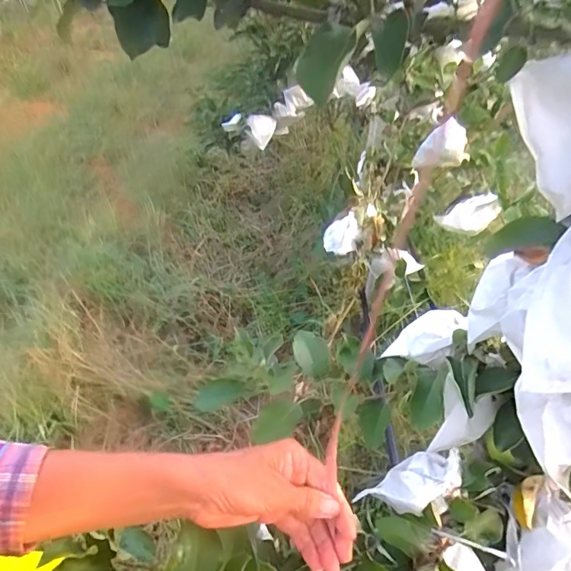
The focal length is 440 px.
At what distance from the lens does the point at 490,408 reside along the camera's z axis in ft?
1.742

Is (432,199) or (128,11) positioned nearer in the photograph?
(128,11)

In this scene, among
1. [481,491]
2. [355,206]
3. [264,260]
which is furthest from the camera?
[264,260]

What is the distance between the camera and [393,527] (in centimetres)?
48.6

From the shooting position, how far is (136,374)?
1.395 m

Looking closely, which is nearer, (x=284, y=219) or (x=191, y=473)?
(x=191, y=473)

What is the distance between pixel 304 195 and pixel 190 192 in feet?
1.866

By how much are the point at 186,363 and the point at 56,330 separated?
438mm

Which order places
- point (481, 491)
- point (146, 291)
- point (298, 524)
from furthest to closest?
point (146, 291) > point (481, 491) > point (298, 524)

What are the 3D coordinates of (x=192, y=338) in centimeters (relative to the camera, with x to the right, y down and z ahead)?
(-35.1, 20.1, 166.4)

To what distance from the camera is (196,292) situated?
1751mm

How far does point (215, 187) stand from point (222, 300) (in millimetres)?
951

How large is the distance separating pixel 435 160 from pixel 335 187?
1.013 metres

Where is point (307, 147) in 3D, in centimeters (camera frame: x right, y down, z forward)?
(14.5, -89.4, 283.7)

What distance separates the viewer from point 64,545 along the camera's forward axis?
51.4 centimetres

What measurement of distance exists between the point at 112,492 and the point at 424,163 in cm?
98.6

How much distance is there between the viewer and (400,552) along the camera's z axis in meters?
0.491

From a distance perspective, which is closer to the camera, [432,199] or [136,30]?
[136,30]

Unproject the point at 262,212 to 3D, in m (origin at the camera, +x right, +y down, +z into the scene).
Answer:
(-0.133, -0.419, 2.503)

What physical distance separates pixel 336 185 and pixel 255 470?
5.930ft

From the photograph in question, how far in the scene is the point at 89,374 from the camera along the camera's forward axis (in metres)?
1.342

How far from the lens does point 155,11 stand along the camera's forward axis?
350 mm

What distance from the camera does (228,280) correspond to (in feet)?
6.375
